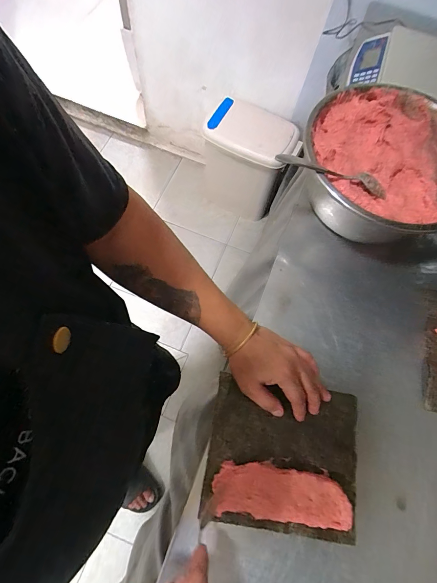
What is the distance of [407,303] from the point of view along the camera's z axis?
1.753ft

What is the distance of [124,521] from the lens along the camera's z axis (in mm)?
1041

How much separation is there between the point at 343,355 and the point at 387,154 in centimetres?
34.4

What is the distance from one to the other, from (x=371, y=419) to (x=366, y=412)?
1.2 centimetres

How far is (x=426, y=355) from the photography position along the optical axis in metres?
0.496

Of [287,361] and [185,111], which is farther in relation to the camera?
[185,111]

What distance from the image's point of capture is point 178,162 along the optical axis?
158.0 centimetres

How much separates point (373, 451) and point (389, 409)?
0.218ft

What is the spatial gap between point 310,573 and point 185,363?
2.944 ft

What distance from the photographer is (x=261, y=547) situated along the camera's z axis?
1.308 ft

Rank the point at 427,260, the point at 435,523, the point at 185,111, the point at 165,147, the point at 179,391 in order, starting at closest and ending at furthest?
the point at 435,523
the point at 427,260
the point at 179,391
the point at 185,111
the point at 165,147

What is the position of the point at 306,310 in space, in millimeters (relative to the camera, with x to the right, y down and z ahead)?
(144, 32, 517)

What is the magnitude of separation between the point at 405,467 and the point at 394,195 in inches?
16.08

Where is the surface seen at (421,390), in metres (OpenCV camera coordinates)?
(0.308, 0.149, 0.476)

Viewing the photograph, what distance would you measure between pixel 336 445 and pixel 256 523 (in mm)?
147

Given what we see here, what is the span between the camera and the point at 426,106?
54.8 cm

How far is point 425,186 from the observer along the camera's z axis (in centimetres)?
54.2

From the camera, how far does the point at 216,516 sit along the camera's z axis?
397 millimetres

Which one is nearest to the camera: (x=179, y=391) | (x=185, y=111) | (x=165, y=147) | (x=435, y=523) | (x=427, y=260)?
(x=435, y=523)

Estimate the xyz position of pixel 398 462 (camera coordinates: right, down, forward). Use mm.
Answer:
(256, 243, 445)

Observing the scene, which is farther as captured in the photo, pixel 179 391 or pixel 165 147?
pixel 165 147

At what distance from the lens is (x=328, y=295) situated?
535 mm

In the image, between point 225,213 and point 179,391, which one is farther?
point 225,213
